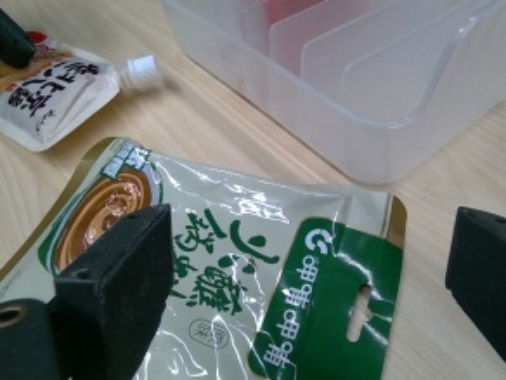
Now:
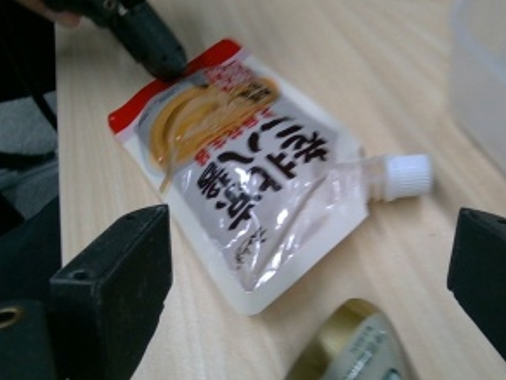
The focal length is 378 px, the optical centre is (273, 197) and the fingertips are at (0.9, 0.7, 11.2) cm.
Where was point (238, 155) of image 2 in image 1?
[36, 80]
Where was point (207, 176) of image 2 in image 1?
[14, 95]
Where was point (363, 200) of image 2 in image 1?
[117, 85]
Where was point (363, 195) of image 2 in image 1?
[117, 82]
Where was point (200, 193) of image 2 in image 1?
[10, 106]
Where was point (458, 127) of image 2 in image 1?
[187, 57]
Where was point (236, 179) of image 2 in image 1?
[34, 91]
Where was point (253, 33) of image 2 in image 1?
[56, 30]
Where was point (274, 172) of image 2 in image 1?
[60, 82]
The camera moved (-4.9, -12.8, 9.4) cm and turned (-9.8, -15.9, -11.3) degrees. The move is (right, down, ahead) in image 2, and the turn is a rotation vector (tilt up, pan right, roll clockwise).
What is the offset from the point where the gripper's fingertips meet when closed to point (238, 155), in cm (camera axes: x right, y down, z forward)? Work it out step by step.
Match in image 1: (36, 80)
Lens distortion: small
With the camera's turn undone = (36, 80) rotated by (9.8, 15.9, 11.3) degrees = (182, -10)
Disparity in y = -10 − 155 = -165 px
Pixels from centre = -10 − 197 = -207 px
Depth = (focal length × move down − pixels from centre × move ahead) ÷ disparity = (378 × (-12.8) − (-207) × 9.4) ÷ (-165) = (-4838.4 − (-1945.8)) ÷ (-165) = -2892.6 ÷ (-165) = 17.5 cm
Right of the camera = (x − centre x) × depth ÷ focal length = (238 − 273) × 17.5 ÷ 378 = -1.6 cm
Down from the camera = (y − centre y) × depth ÷ focal length = (155 − 197) × 17.5 ÷ 378 = -1.9 cm
From the fingertips = (right, down, depth) − fingertips = (-1.6, -1.9, 17.5) − (0.9, 0.7, 11.2) = (-2.5, -2.6, 6.3) cm
Is that point where the fingertips would close? no
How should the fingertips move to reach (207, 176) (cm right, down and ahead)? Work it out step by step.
Match in image 1: (14, 95)
Lens distortion: small
With the camera's turn undone = (14, 95) rotated by (9.8, 15.9, 11.3) degrees = (162, 3)
Disparity in y = 3 − 176 = -173 px
Pixels from centre = 3 − 197 = -194 px
Depth = (focal length × move down − pixels from centre × move ahead) ÷ disparity = (378 × (-12.8) − (-194) × 9.4) ÷ (-173) = (-4838.4 − (-1823.6)) ÷ (-173) = -3014.8 ÷ (-173) = 17.4 cm
Right of the camera = (x − centre x) × depth ÷ focal length = (207 − 273) × 17.4 ÷ 378 = -3.0 cm
Down from the camera = (y − centre y) × depth ÷ focal length = (176 − 197) × 17.4 ÷ 378 = -1.0 cm
From the fingertips = (right, down, depth) − fingertips = (-3.0, -1.0, 17.4) − (0.9, 0.7, 11.2) = (-3.9, -1.7, 6.2) cm
Is that point where the fingertips would close? no
